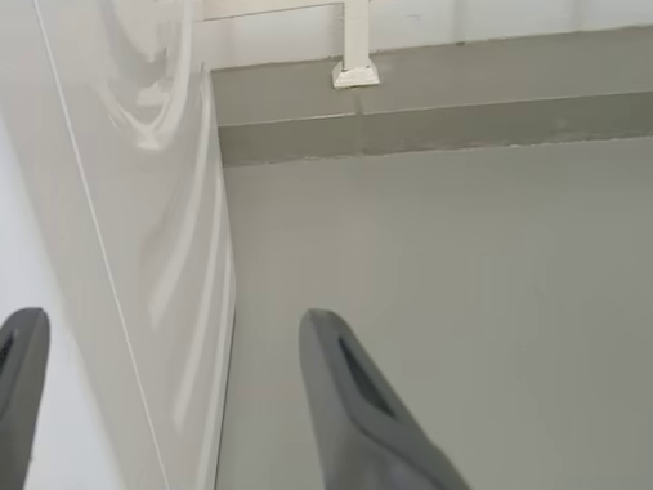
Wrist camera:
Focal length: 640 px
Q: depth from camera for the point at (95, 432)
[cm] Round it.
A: About 27 centimeters.
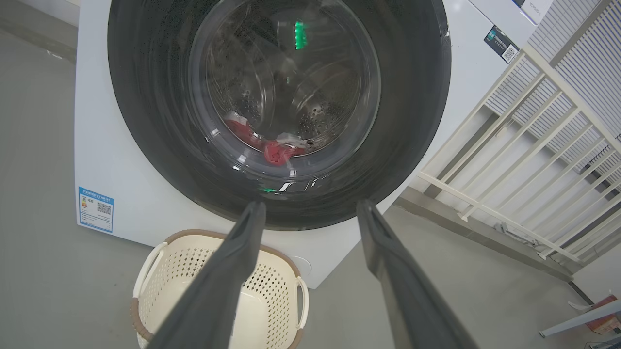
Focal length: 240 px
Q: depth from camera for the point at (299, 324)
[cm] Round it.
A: About 46 centimeters.
